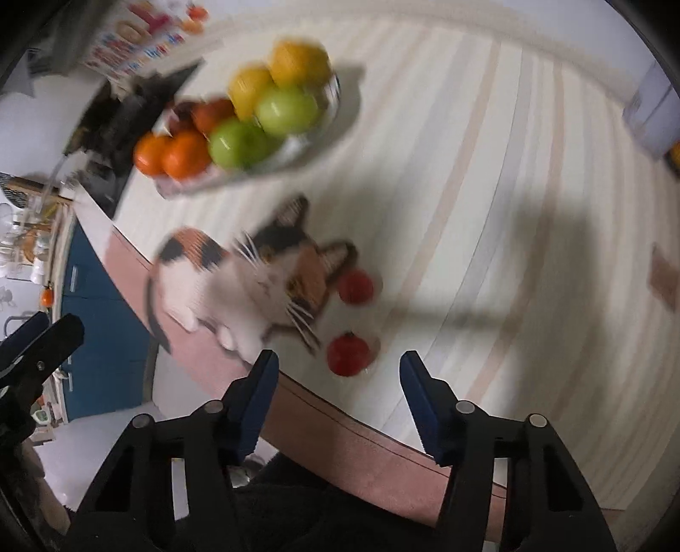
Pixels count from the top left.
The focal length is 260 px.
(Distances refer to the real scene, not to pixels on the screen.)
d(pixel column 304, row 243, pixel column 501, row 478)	28.5 cm
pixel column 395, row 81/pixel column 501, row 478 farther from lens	Pixel column 395, row 81
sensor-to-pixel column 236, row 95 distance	20.9 cm
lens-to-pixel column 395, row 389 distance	19.6 cm
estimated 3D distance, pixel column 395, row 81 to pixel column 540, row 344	29.0 cm
